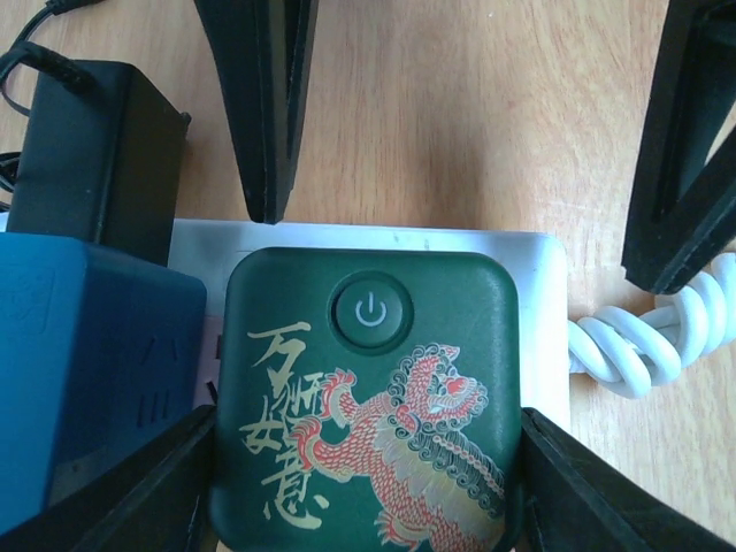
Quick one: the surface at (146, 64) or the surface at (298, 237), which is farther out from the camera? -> surface at (146, 64)
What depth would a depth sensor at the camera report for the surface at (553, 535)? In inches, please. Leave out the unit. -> 3.0
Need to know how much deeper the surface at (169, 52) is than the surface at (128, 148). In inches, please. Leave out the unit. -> 3.3
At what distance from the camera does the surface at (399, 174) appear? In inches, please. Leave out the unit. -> 7.2
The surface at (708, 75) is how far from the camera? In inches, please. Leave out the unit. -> 3.9
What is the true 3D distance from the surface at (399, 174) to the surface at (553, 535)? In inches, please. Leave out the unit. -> 5.4
